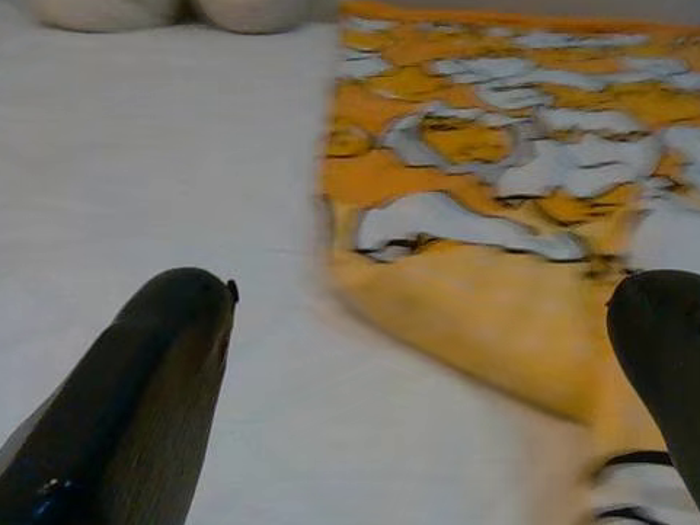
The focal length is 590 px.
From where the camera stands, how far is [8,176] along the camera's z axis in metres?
0.544

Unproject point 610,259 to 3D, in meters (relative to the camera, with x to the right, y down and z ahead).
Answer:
(0.163, -0.002, 0.361)

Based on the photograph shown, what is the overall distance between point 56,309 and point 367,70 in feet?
1.863

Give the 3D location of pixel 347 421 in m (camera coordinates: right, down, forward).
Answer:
(-0.001, 0.081, 0.306)

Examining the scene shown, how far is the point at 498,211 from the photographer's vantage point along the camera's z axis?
473mm

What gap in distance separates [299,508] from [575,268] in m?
0.213

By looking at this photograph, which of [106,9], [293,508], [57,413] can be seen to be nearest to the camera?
[57,413]

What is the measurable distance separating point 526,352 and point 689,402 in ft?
0.790

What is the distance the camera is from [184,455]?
83mm

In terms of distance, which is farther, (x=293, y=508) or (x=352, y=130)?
(x=352, y=130)

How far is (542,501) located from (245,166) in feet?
1.349

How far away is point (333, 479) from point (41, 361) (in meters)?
0.187

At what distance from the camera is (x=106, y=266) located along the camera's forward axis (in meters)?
0.428

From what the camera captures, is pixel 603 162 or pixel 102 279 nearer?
pixel 102 279

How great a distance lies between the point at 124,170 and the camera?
1.834 ft

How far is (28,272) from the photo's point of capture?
1.377 feet

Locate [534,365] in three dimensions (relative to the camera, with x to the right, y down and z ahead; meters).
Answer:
(0.098, 0.055, 0.311)

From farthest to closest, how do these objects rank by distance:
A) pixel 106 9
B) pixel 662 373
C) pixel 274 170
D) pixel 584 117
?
1. pixel 106 9
2. pixel 584 117
3. pixel 274 170
4. pixel 662 373

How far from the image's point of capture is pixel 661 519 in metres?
0.230

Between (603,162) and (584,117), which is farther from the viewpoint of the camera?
(584,117)

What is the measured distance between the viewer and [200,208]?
50.2 centimetres

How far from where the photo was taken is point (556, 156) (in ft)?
1.885

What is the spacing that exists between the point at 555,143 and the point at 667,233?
0.284m
